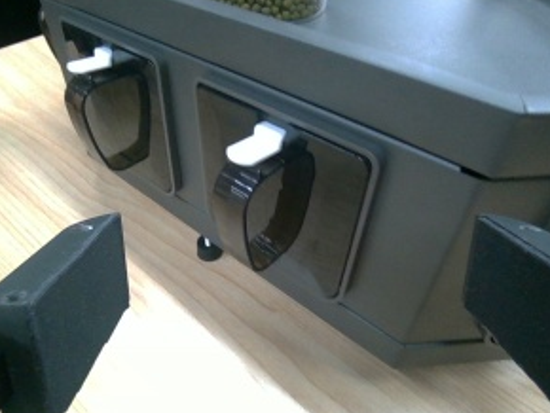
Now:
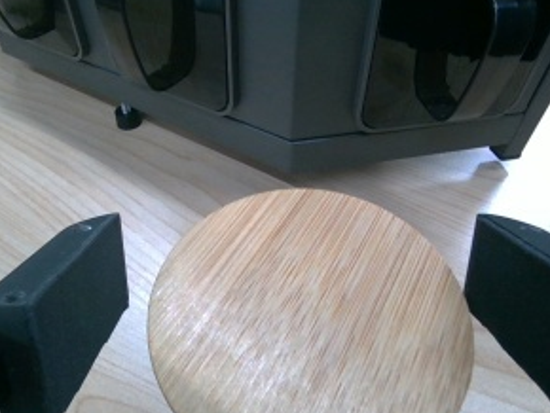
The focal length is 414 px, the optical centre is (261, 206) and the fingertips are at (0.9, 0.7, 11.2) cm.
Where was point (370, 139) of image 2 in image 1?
[487, 343]
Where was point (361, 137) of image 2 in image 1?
[475, 343]
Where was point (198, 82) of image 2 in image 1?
[306, 255]
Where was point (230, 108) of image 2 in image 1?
[341, 295]
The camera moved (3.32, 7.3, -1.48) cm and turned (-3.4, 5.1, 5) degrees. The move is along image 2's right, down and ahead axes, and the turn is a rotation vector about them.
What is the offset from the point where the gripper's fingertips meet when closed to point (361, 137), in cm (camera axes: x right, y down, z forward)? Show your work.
In image 1: (475, 343)
Lens distortion: small
With the camera's turn undone = (475, 343) rotated by (3.4, -5.1, -5) degrees = (437, 295)
Disparity in y = 295 - 137 = 158 px
Pixels from centre = 295 - 206 = 89 px
Depth = (focal length * move down - pixels from centre * move ahead) / disparity = (414 * 7.3 - 89 * (-1.48)) / 158 = (3022.2 - (-131.72)) / 158 = 3153.92 / 158 = 20.0 cm
Right of the camera = (x - centre x) * depth / focal length = (361 - 261) * 20.0 / 414 = 4.8 cm
Down from the camera = (y - centre y) * depth / focal length = (137 - 206) * 20.0 / 414 = -3.3 cm
From the fingertips = (right, down, depth) - fingertips = (4.8, -3.3, 20.0) - (0.9, 0.7, 11.2) = (3.9, -4.0, 8.8) cm
Would closing now pinch that exact spot? no
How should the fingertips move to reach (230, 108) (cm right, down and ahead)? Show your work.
In image 1: (341, 295)
Lens distortion: small
With the camera's turn undone = (341, 295) rotated by (3.4, -5.1, -5) degrees = (309, 263)
Disparity in y = 263 - 108 = 155 px
Pixels from centre = 263 - 206 = 57 px
Depth = (focal length * move down - pixels from centre * move ahead) / disparity = (414 * 7.3 - 57 * (-1.48)) / 155 = (3022.2 - (-84.36)) / 155 = 3106.56 / 155 = 20.0 cm
Right of the camera = (x - centre x) * depth / focal length = (230 - 261) * 20.0 / 414 = -1.5 cm
Down from the camera = (y - centre y) * depth / focal length = (108 - 206) * 20.0 / 414 = -4.7 cm
From the fingertips = (right, down, depth) - fingertips = (-1.5, -4.7, 20.0) - (0.9, 0.7, 11.2) = (-2.4, -5.4, 8.8) cm
Would closing now pinch that exact spot? no
